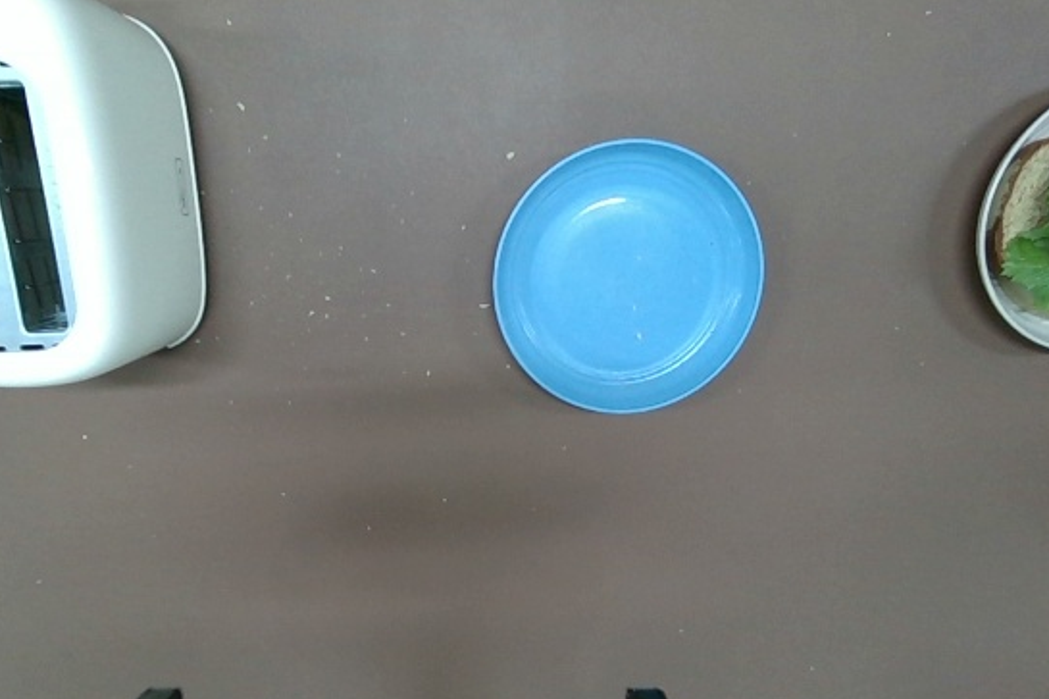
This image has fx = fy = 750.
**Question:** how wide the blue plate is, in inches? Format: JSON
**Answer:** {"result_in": 7.8}

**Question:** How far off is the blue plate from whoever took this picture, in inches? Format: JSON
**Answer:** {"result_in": 22.0}

